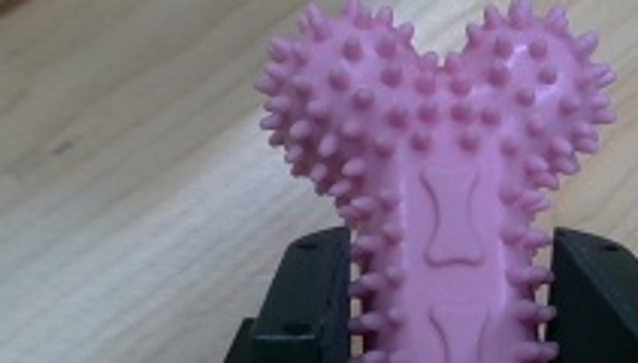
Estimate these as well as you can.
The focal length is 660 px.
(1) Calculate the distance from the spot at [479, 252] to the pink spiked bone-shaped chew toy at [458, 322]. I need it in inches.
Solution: 0.4 inches
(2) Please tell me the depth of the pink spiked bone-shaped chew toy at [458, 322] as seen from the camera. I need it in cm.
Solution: 8.1 centimetres
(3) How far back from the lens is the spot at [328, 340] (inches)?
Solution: 3.0 inches
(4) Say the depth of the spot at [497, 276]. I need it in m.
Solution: 0.084 metres
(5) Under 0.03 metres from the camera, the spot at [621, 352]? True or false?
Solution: false
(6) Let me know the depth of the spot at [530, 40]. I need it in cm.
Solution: 9.4 centimetres
